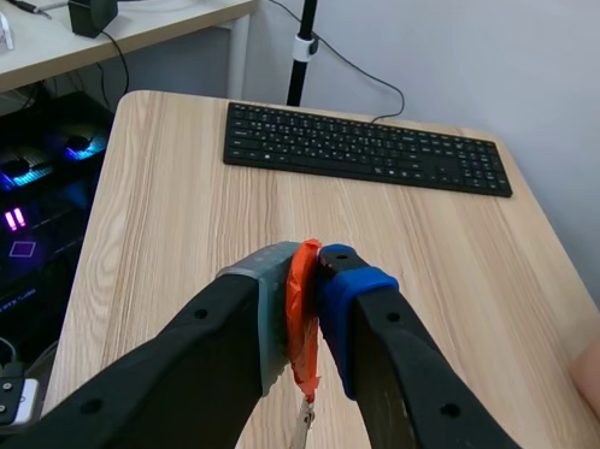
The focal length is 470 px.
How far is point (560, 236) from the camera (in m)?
0.821
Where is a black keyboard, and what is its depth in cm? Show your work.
Position in the image: (289, 140)
Edges: (225, 132), (502, 165)
Apparent size = √((502 - 225)² + (165 - 132)²) = 279 px
Actual size ≈ 40.5 cm
Depth = focal length · actual size / apparent size = 470 · 40.5 / 279 = 68.2 cm
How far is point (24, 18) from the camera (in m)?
0.673
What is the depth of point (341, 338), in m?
0.104
